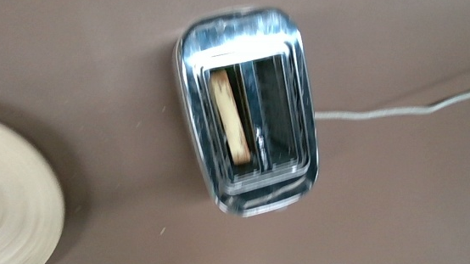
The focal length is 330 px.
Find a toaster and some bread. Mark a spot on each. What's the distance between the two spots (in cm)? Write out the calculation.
Toaster: at (241, 194), depth ≈ 41.8 cm
Bread: at (230, 126), depth ≈ 39.4 cm
Offset in the image plane ≈ 8.5 cm
Depth offset = 41.8 - 39.4 = 2.4 cm
Distance = √(offset in the image plane² + depth offset²) = √(8.5² + 2.4²) = 8.8 cm
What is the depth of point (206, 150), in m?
0.389
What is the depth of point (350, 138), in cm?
65.1
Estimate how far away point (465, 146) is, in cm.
73.6
